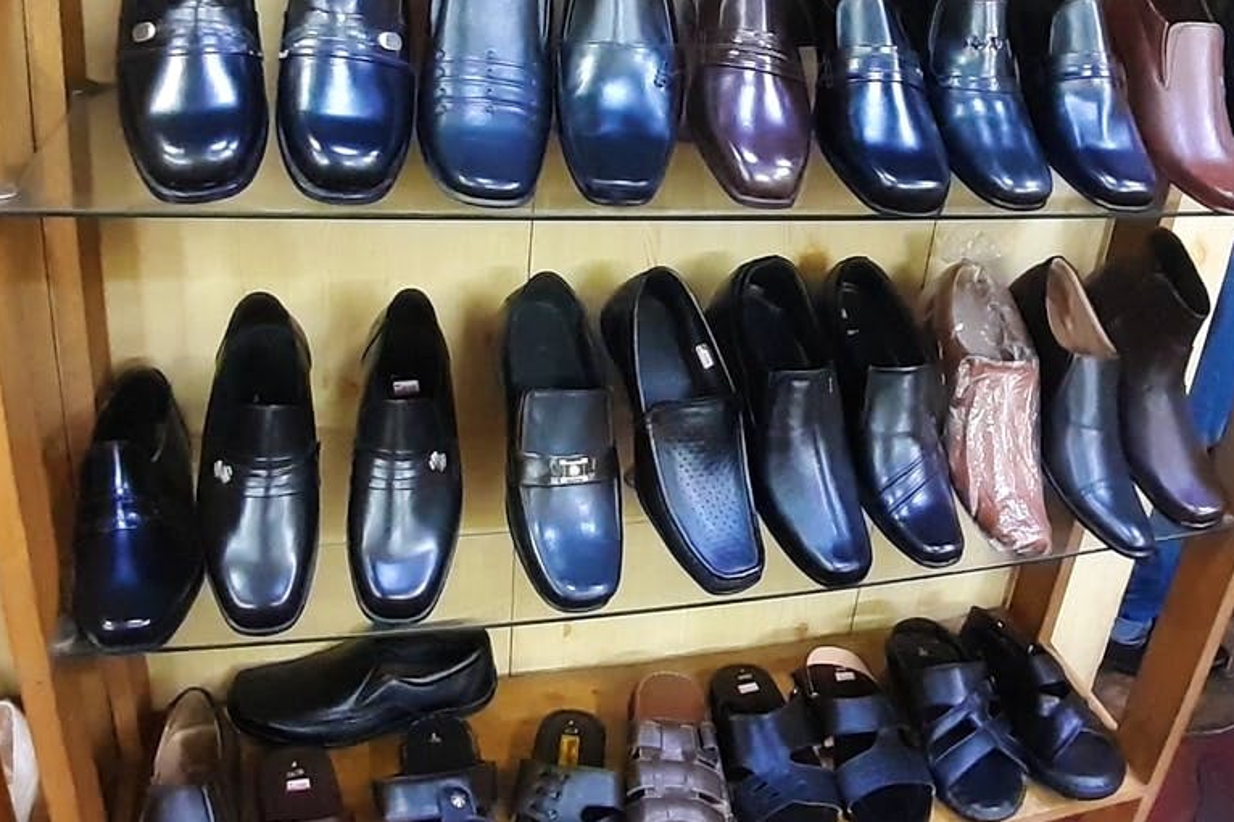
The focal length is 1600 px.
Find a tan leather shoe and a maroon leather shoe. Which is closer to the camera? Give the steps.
Tan leather shoe: at (993, 408), depth: about 138.6 cm
Maroon leather shoe: at (746, 66), depth: about 117.5 cm
Comparison: 117.5 < 138.6
Answer: maroon leather shoe
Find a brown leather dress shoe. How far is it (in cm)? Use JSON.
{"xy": [1159, 376], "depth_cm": 141.8}
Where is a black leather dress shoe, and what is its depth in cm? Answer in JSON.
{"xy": [190, 37], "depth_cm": 106.9}
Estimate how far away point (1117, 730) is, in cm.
158.8
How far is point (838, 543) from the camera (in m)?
1.282
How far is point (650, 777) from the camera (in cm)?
141.7
